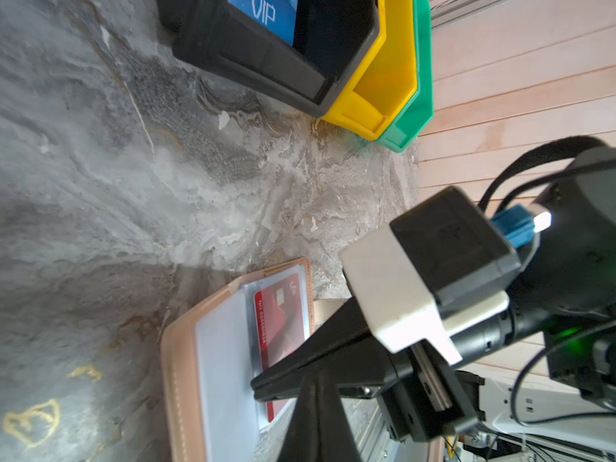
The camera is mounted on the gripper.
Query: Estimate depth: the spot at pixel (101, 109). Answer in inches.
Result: It's 4.6 inches away.
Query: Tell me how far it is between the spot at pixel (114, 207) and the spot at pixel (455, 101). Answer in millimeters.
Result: The distance is about 802 millimeters.
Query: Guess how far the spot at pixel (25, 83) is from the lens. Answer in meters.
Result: Its depth is about 0.098 meters.
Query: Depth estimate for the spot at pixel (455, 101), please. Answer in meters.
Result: Roughly 0.683 meters from the viewpoint.
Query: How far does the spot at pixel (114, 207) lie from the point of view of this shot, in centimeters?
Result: Estimated at 11.9 centimeters.
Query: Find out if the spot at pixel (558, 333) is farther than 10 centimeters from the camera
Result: yes
